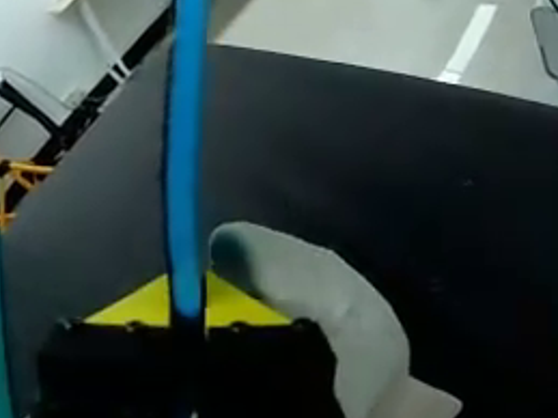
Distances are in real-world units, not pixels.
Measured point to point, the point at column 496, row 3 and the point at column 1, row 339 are 159.5 cm apart.
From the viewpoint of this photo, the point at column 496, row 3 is 130.5 cm away.
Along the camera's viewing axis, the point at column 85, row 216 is 46.2 cm out.
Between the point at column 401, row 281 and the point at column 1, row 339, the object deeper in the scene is the point at column 1, row 339.
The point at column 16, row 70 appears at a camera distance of 247.6 cm.
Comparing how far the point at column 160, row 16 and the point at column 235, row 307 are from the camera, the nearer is the point at column 235, row 307.
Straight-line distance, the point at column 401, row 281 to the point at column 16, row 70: 299.0 cm.
